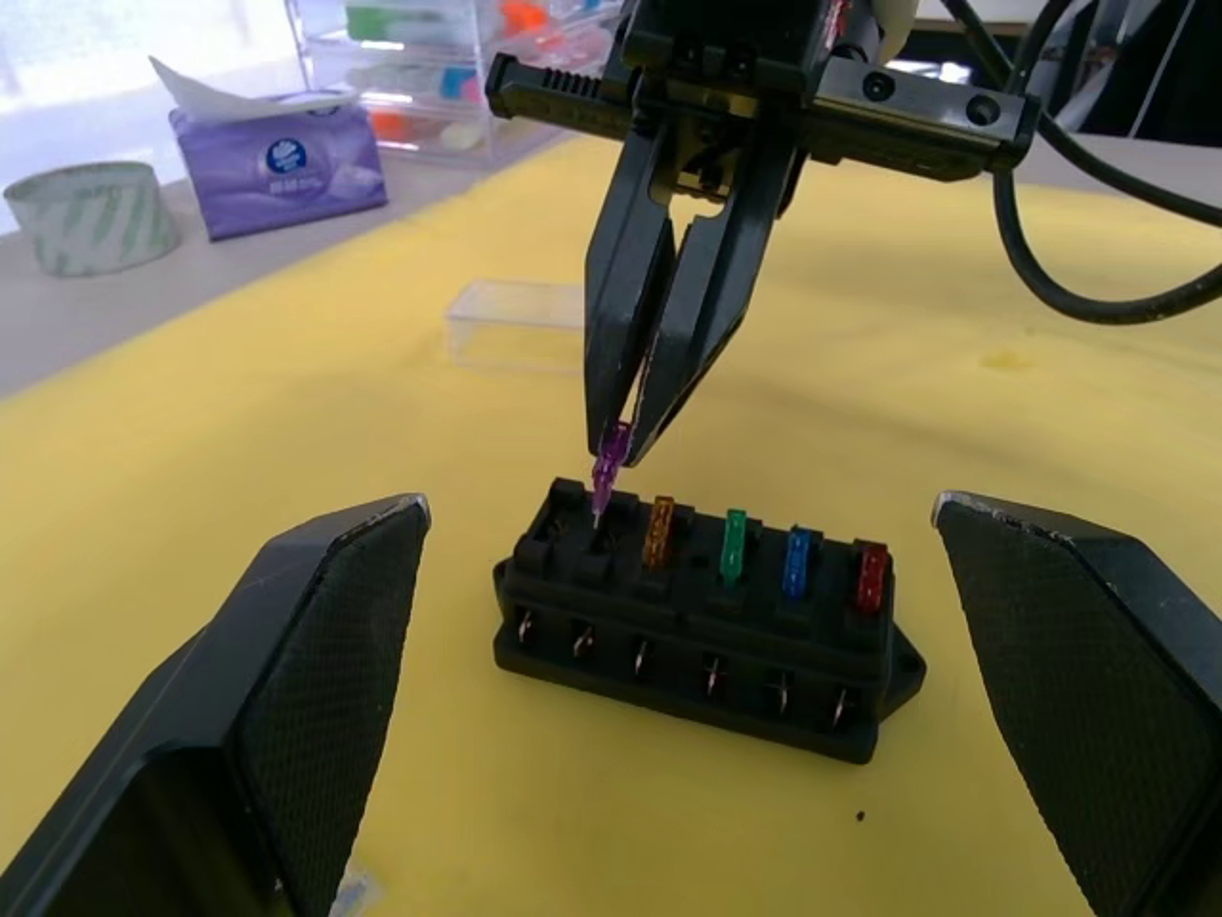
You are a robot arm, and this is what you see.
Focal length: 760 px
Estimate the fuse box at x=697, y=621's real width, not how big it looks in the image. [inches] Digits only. 2.0
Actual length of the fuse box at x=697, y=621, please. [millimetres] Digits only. 104
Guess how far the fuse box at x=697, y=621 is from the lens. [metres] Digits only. 0.173
